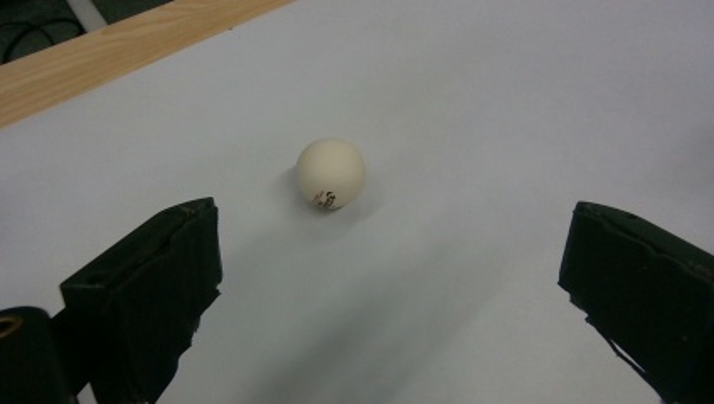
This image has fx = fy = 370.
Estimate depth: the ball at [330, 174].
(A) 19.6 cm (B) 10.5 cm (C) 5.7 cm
A
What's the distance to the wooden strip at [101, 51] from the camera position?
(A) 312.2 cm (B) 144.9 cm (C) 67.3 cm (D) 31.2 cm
D
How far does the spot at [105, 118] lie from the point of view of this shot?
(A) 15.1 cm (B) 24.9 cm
B
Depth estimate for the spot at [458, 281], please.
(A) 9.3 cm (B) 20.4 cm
B
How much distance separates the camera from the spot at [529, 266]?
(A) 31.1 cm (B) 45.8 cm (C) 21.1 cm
C
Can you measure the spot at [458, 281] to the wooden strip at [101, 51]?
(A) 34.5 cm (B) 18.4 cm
A
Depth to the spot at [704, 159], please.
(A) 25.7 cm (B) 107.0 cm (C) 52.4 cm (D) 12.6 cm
A
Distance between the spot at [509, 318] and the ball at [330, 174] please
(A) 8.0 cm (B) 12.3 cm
B
